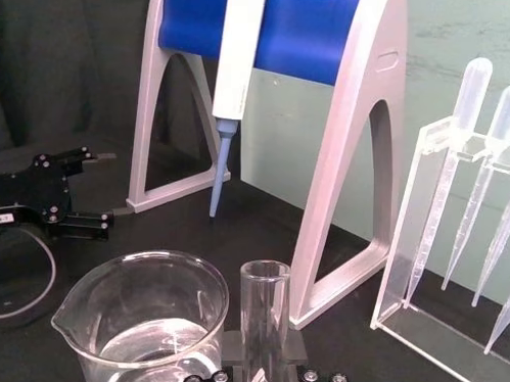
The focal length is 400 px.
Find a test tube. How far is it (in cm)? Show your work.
Pixel: (265, 378)
Endpoints: (242, 342), (284, 342)
Span in the image = 284 - 242 = 42 px
Real span ≈ 1.5 cm
Depth = focal length × real span / span in the image = 400 × 1.5 / 42 = 14.3 cm
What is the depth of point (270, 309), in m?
0.14
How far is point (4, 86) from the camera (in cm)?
69.0
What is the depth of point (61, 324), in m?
0.22
